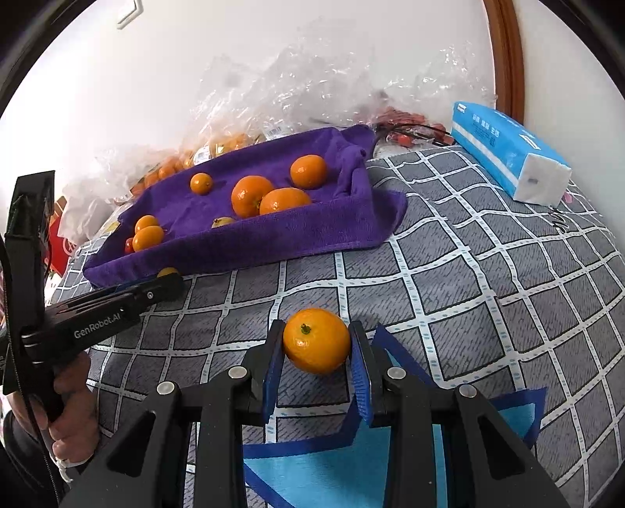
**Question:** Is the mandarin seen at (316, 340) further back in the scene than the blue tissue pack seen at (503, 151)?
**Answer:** No.

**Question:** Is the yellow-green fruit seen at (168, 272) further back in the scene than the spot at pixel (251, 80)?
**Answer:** No.

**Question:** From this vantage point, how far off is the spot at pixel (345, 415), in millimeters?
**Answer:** 98 millimeters.

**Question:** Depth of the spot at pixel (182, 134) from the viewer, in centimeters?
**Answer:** 43.8 centimeters.

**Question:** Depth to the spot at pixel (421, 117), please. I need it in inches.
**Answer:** 11.8 inches.

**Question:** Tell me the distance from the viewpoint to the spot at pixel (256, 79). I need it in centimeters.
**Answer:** 33.3 centimeters.

